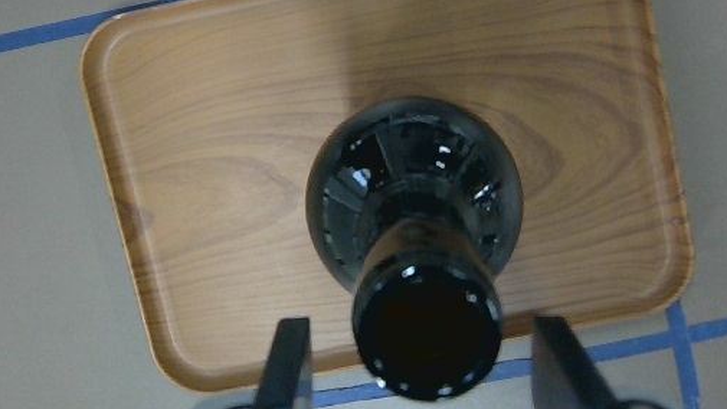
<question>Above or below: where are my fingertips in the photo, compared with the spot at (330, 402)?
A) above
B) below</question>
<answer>A) above</answer>
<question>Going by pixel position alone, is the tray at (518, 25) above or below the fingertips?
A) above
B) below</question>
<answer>A) above</answer>
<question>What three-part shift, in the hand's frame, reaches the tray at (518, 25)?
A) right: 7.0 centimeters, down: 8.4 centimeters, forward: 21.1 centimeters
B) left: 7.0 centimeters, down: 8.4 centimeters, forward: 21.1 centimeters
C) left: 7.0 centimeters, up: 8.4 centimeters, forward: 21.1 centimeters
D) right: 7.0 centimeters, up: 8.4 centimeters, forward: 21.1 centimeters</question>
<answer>D) right: 7.0 centimeters, up: 8.4 centimeters, forward: 21.1 centimeters</answer>
